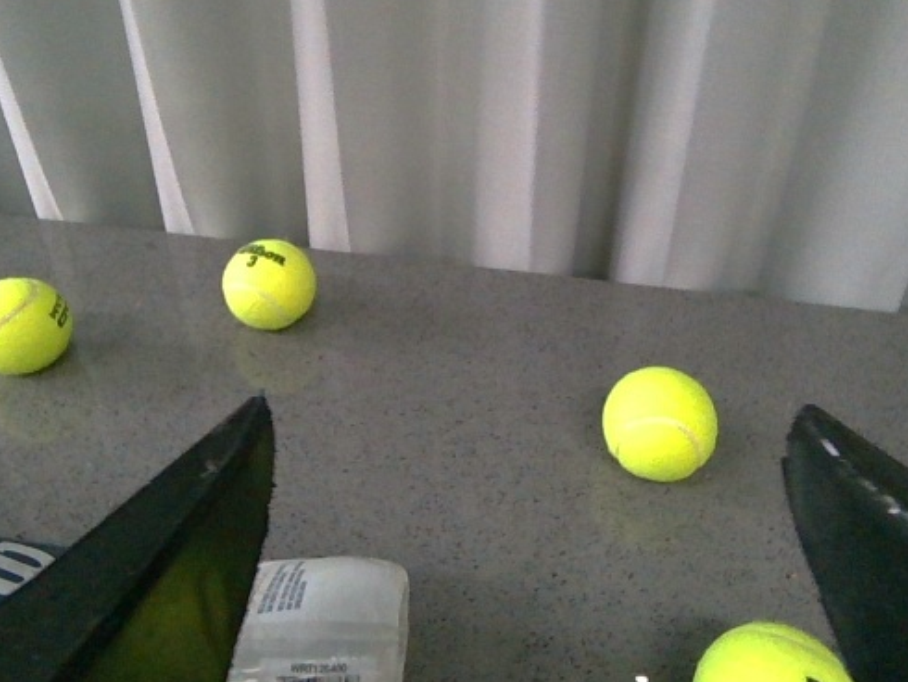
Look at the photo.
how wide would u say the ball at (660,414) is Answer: 0.066 metres
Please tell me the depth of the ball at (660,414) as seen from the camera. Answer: 0.425 metres
